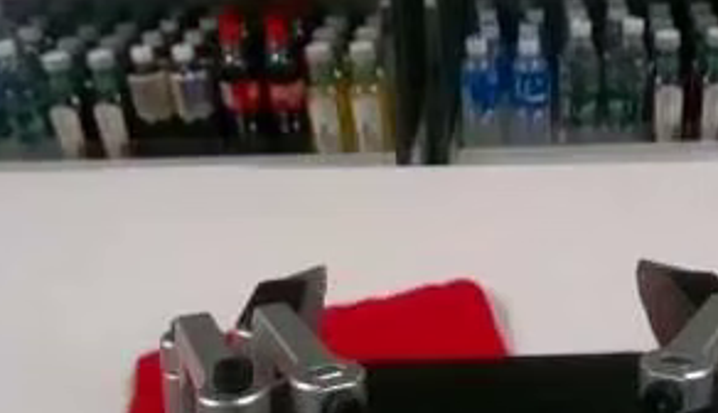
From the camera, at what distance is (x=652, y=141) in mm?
1227

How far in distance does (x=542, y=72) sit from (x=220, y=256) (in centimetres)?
90.3

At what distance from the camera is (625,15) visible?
119.3 centimetres

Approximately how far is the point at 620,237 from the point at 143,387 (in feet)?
0.722

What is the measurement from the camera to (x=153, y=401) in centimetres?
33.3

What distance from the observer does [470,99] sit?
49.13 inches

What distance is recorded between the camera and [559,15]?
50.80 inches

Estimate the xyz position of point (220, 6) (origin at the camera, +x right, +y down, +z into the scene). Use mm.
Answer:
(-239, -354, 1463)

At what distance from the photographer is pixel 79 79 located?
1.386 m

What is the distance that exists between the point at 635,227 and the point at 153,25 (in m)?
1.235

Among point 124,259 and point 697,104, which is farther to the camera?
point 697,104

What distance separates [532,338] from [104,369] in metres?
0.176

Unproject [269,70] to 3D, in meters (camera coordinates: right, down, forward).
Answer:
(-0.135, -0.215, 1.293)

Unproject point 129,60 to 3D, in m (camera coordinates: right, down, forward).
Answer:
(-0.370, -0.243, 1.395)

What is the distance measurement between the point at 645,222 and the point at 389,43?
31.77 inches

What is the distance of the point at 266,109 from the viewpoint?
1333 millimetres

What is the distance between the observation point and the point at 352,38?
4.479 ft

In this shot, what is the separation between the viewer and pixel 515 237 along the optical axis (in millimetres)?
393

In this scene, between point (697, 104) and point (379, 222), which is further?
point (697, 104)

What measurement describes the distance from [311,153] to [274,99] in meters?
0.112
